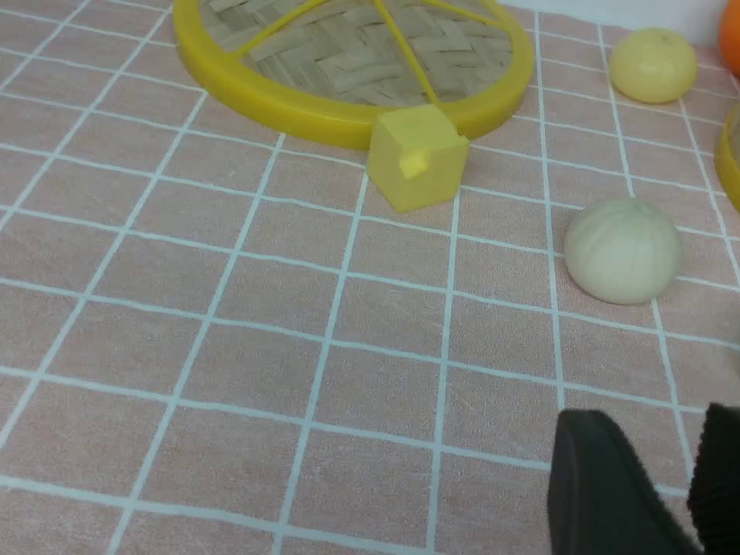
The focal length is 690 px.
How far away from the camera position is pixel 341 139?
380 mm

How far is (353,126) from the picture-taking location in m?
0.37

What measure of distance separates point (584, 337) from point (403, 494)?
12.2cm

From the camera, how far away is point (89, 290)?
29.1 cm

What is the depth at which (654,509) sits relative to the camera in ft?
0.29

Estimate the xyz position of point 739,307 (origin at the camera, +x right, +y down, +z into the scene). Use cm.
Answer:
(18.7, 1.5, 34.9)

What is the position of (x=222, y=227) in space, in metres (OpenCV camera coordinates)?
(-0.070, -0.024, 0.331)

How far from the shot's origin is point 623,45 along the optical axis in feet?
1.52

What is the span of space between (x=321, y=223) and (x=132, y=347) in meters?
0.11

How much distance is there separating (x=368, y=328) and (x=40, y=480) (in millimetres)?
135

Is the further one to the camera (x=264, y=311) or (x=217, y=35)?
(x=217, y=35)

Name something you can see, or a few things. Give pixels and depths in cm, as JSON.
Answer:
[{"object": "off-white bun", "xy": [622, 250], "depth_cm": 31.7}]

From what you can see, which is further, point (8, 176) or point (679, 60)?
point (679, 60)

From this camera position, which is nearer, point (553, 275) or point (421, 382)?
point (421, 382)

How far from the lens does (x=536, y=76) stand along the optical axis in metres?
0.48

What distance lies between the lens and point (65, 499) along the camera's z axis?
0.23m

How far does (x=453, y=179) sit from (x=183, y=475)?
0.20 m

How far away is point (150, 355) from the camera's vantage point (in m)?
0.27
